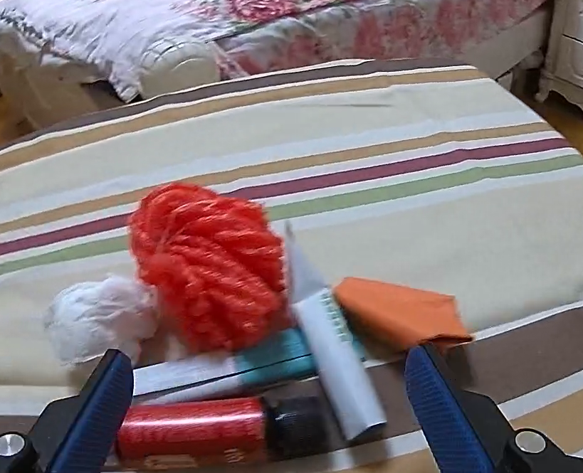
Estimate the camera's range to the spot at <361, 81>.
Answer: 13.4 in
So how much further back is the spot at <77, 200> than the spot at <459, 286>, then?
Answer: 2.7 in
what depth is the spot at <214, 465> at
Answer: 5.6 in
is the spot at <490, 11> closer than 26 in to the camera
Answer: no
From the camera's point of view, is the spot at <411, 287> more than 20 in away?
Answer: no
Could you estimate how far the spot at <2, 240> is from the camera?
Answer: 9.3 in
